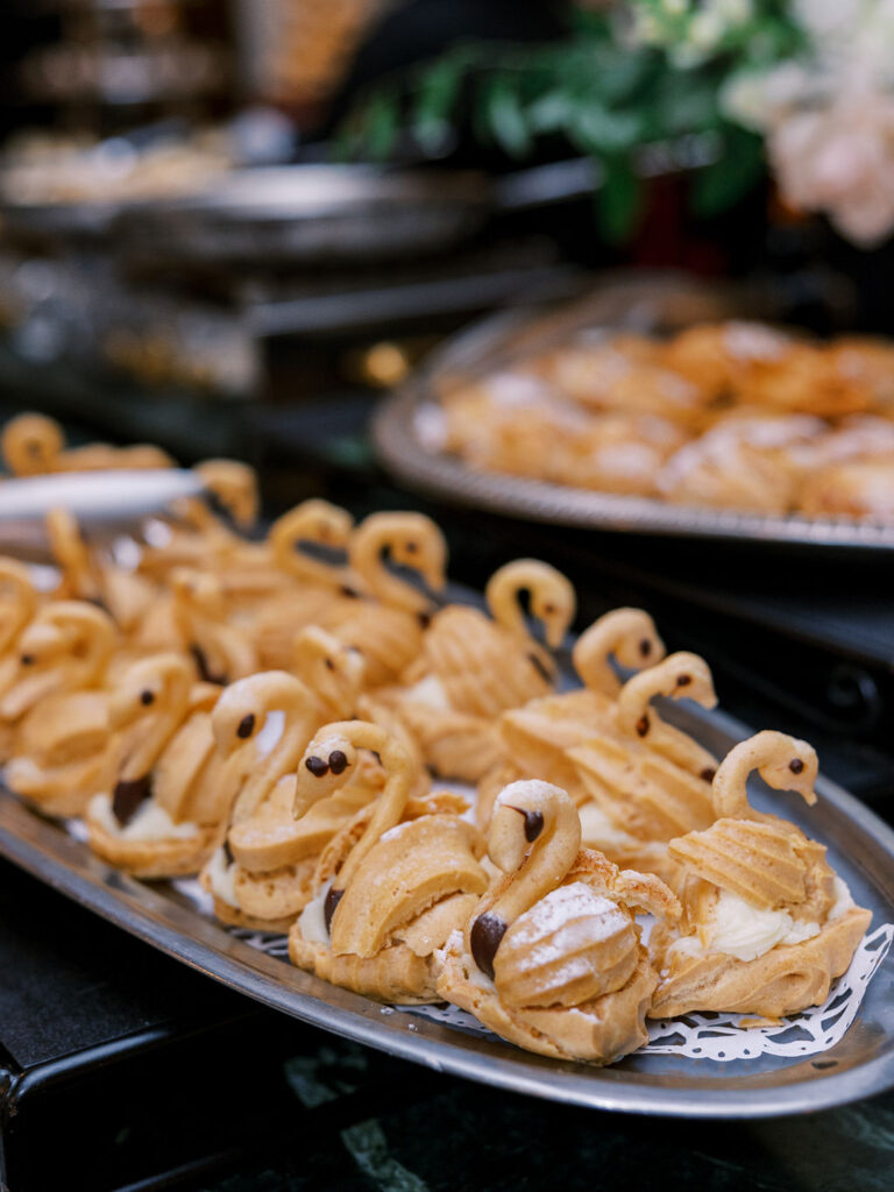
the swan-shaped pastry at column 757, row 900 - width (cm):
5.1
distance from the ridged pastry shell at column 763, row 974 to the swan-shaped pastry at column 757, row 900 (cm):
2.1
